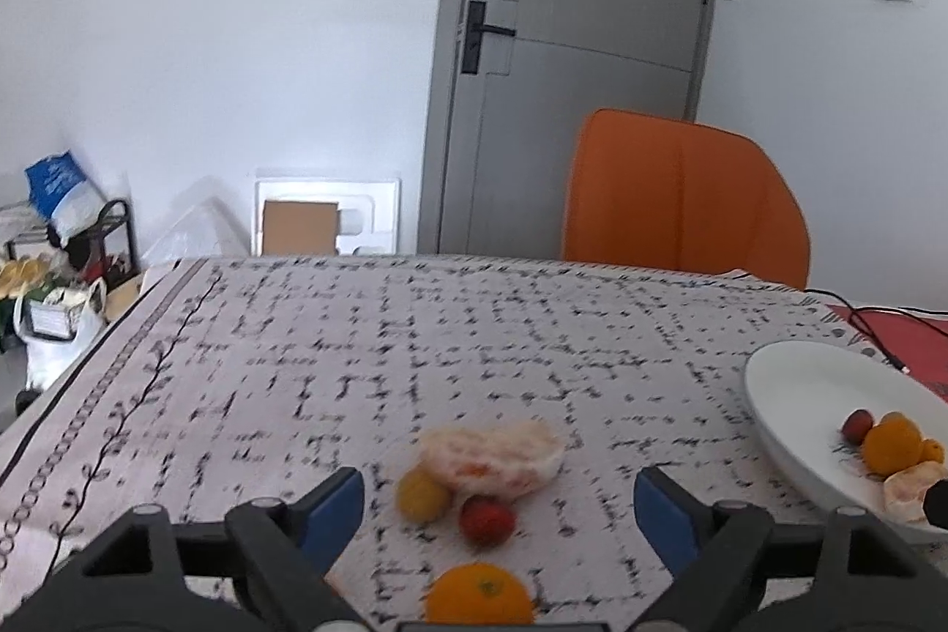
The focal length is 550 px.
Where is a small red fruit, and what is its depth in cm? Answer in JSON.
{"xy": [487, 519], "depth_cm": 21.2}
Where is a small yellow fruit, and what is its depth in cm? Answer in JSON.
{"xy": [424, 496], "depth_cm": 21.9}
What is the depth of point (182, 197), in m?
1.43
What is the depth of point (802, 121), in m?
1.10
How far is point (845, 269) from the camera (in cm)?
101.4
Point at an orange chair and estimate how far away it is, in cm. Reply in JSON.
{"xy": [684, 203], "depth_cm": 79.2}
